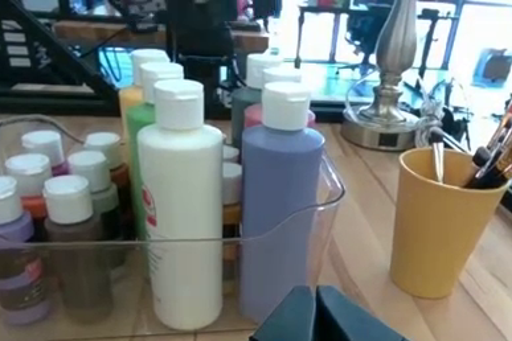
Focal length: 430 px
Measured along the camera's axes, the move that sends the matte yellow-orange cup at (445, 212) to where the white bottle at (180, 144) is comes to 169 mm to the left, 33 mm up and 73 mm back.
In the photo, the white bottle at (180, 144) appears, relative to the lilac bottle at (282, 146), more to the left.
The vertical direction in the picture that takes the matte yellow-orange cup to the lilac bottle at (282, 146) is up.
